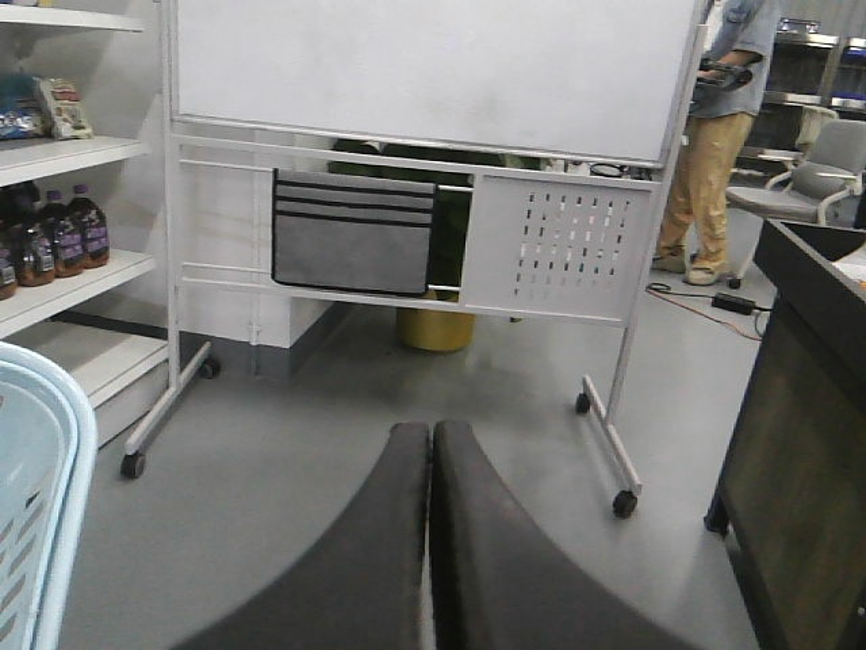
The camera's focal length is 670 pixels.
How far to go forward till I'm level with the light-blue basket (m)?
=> 0.169 metres.
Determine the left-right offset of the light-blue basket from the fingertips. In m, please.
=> 0.172 metres to the left.
